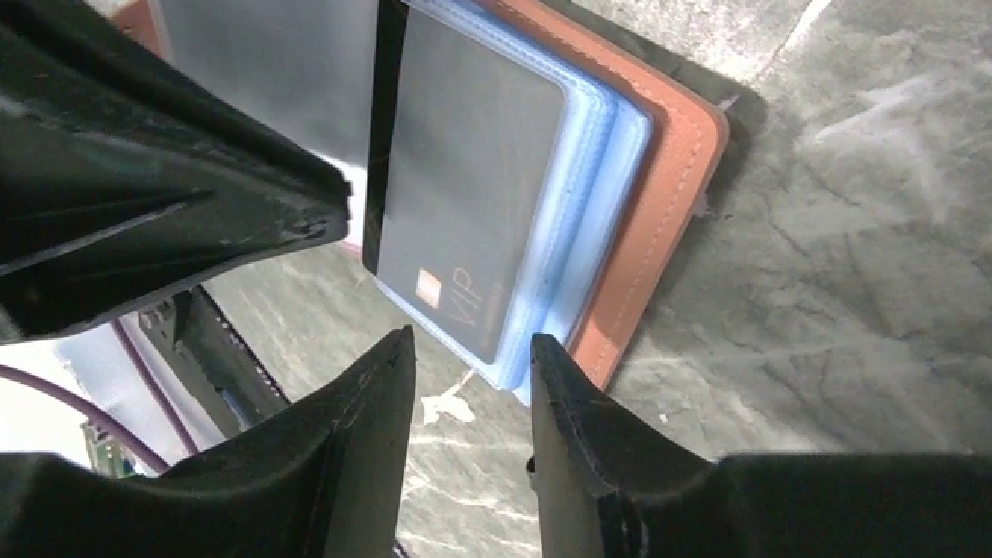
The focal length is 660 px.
Where along the depth axis is the dark grey card near x=462, y=143, counting from the camera?
=> 15.2 centimeters.
How far left or right of the fingertips is the dark grey card near x=462, y=143?
=> Left 0.2 centimeters.
